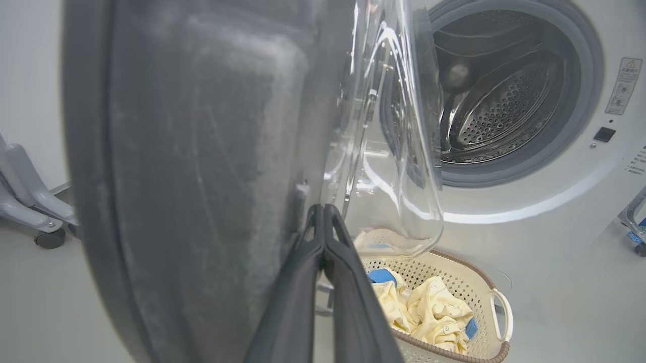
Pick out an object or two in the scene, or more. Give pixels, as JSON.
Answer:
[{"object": "round black-rimmed glass door", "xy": [202, 150]}]

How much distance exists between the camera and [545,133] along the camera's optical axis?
400 mm

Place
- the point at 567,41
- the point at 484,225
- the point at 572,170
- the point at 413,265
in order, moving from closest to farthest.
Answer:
the point at 567,41
the point at 572,170
the point at 484,225
the point at 413,265

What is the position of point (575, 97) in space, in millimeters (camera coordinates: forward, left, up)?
(351, -375, 115)

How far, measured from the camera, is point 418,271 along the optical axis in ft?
1.90

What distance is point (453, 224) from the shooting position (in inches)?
20.17

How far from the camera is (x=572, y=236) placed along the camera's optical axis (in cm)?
43.3

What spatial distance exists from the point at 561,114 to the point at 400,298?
45.7 centimetres

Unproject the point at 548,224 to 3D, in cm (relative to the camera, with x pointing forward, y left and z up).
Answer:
(43.8, -41.1, -8.9)

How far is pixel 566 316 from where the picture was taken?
595mm

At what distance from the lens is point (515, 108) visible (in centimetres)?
42.1

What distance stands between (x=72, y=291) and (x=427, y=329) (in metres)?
0.75

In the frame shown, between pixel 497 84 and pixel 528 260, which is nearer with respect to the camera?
pixel 497 84

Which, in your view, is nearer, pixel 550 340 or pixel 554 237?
pixel 554 237

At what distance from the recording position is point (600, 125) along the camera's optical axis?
0.35 m

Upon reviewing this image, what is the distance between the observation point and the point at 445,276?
0.56 metres

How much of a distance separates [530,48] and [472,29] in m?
0.09

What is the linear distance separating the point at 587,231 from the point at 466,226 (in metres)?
0.20
